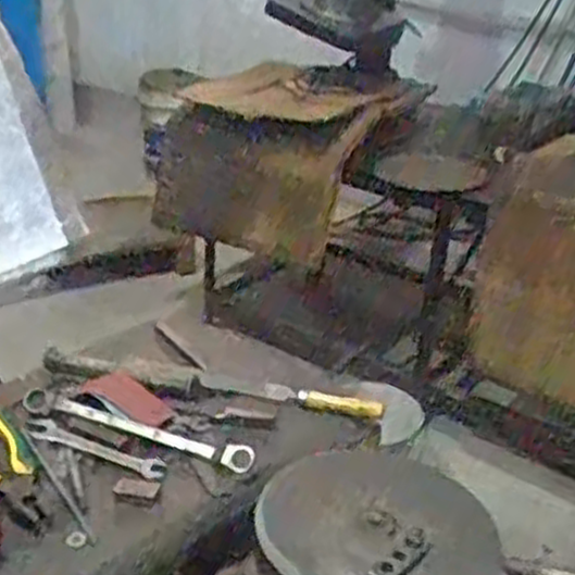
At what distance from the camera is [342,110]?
0.935 metres

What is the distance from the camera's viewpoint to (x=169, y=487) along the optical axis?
0.781m

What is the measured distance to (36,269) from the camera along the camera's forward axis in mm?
967

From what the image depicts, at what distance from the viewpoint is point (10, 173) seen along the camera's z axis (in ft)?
3.183

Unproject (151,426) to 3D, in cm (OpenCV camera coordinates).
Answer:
(-13.5, 13.8, 84.8)

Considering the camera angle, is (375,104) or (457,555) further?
(375,104)

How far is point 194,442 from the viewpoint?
0.834 m

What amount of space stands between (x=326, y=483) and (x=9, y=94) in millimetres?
570

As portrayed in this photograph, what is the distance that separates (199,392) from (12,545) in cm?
28.3

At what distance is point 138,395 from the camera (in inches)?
35.22

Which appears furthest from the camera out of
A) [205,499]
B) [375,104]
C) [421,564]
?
[375,104]

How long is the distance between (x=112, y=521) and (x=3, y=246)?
362 millimetres

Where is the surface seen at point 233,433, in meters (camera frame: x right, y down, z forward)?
(-0.054, 0.145, 0.858)

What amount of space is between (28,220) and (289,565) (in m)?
0.510

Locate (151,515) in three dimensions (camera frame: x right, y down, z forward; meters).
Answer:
(-0.121, 0.203, 0.751)

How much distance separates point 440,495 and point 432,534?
0.053 metres

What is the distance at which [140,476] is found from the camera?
0.790 meters

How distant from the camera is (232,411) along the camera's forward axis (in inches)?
34.43

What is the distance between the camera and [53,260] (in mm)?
977

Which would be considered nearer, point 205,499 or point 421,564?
point 421,564

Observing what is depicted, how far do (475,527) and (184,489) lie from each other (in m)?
0.258

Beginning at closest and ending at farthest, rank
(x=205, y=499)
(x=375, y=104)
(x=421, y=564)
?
(x=421, y=564) → (x=205, y=499) → (x=375, y=104)
